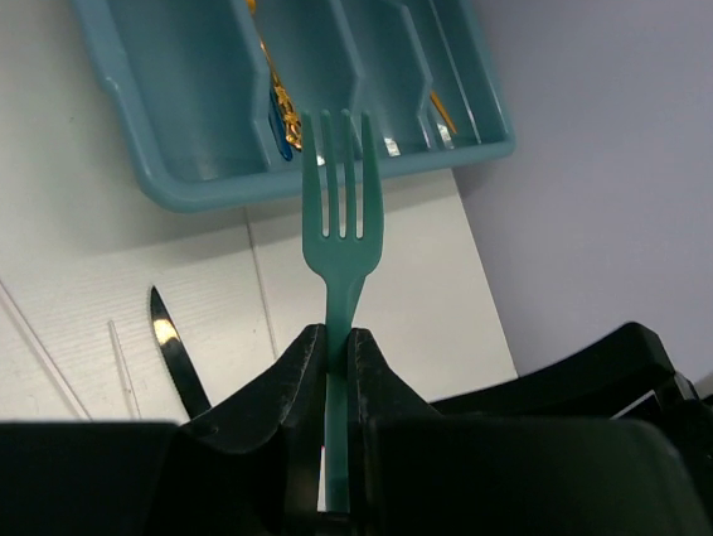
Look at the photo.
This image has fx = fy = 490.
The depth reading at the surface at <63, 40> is 36.7 centimeters.
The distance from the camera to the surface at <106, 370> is 33.3 centimeters.
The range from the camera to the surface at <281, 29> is 50.3 centimeters.
